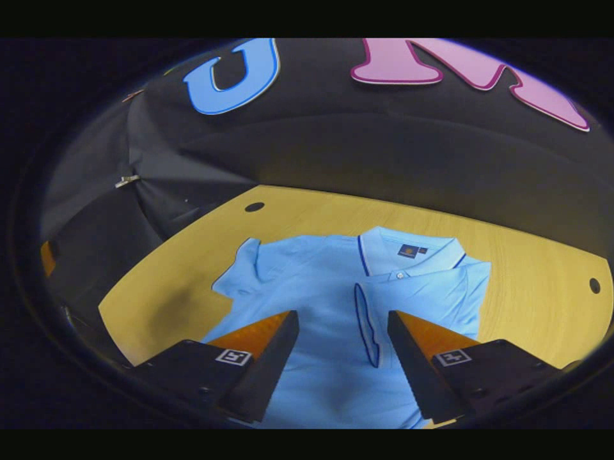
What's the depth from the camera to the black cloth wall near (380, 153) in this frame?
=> 0.334 m.
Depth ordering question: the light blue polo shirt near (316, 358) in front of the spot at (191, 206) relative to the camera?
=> Yes.
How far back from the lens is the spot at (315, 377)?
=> It's roughly 0.178 m from the lens.
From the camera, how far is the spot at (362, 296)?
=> I'd estimate 0.257 m.
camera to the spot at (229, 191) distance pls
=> 0.621 m from the camera.
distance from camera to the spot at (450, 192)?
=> I'd say 0.315 m.
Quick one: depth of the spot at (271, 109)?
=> The camera is 0.351 m from the spot at (271, 109).
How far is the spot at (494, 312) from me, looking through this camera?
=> The camera is 0.169 m from the spot at (494, 312).
